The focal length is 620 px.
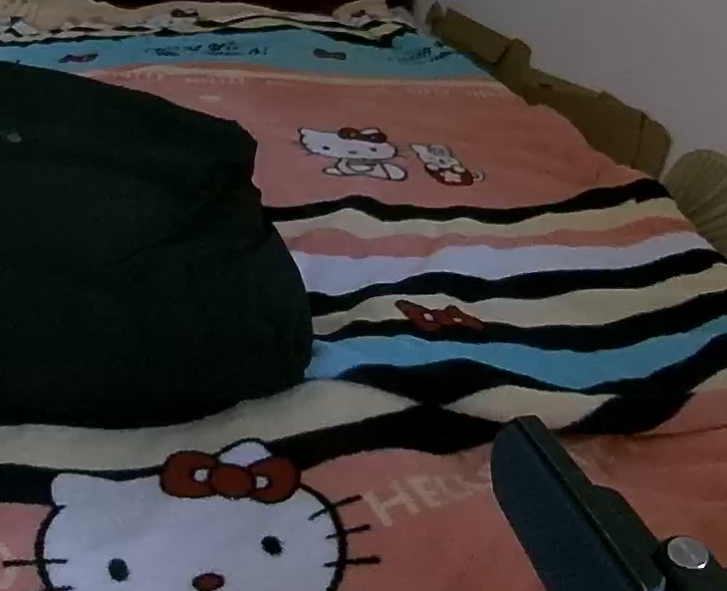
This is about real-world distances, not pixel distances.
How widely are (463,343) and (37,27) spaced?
132.8cm

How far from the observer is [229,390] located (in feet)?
1.213

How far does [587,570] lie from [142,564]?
0.236m

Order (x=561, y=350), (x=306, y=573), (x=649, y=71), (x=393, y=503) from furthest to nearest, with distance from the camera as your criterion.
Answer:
(x=649, y=71), (x=561, y=350), (x=393, y=503), (x=306, y=573)

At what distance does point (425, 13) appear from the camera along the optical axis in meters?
1.701

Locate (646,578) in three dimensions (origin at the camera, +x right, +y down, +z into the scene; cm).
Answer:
(4.0, 3.8, 7.2)

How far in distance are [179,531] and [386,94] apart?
0.986m

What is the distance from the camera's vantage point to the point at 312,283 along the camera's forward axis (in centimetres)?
56.6

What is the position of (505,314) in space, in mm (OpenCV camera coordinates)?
(131, 19, 560)

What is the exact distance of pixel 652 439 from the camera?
1.294 feet

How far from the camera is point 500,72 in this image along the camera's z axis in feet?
4.277

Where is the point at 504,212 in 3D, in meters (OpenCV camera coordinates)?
(0.179, -0.100, 0.759)

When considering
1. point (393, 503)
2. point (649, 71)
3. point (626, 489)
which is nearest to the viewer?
point (393, 503)

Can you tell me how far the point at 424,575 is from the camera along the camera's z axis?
279mm

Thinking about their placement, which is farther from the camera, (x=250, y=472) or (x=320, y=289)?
(x=320, y=289)

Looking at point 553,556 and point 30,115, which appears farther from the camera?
point 30,115

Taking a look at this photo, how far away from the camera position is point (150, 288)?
35.1cm

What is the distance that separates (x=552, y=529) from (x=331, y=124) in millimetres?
920

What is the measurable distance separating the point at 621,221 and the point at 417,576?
0.577 m

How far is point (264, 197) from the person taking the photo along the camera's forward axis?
2.324ft

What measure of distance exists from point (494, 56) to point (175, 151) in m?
1.079

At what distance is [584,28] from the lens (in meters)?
1.024

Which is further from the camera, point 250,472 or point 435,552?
point 250,472
